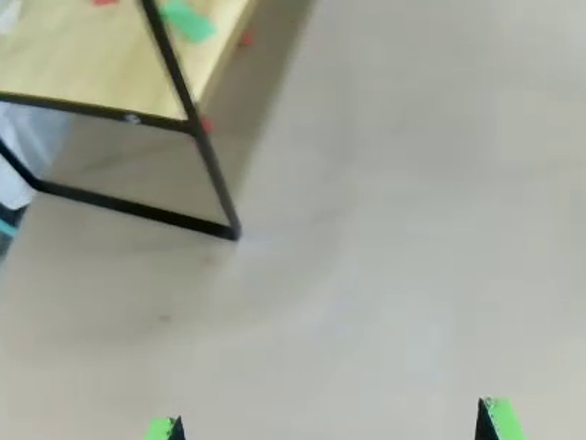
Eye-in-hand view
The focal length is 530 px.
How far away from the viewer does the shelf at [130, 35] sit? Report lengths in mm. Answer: Roughly 310 millimetres from the viewpoint.
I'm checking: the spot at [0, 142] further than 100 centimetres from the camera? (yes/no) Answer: No
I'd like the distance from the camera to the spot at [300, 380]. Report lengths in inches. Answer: Approximately 14.7 inches.
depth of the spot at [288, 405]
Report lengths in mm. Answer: 366 millimetres.
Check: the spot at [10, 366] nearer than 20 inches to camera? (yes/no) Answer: Yes
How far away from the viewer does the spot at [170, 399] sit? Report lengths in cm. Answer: Roughly 37.2 centimetres from the viewpoint.
